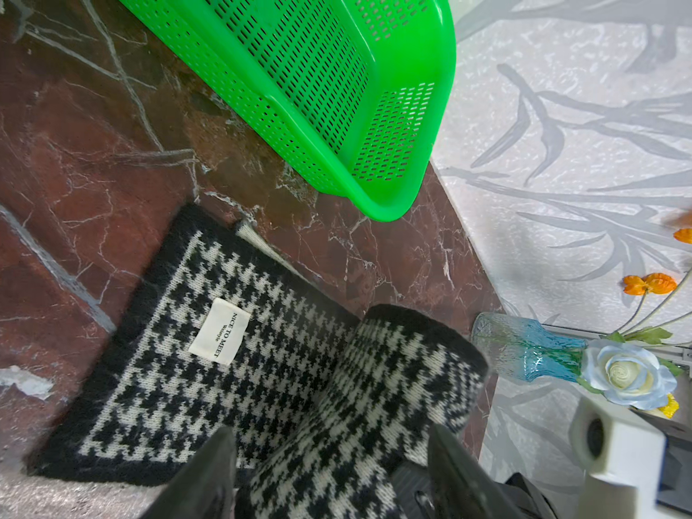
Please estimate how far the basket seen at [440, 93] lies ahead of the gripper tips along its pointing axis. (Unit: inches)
About 13.1 in.
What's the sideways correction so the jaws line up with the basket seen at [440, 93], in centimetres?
About 12.5 cm right, I think.
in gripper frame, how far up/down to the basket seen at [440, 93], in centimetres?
It's 10.0 cm up in the gripper's frame.
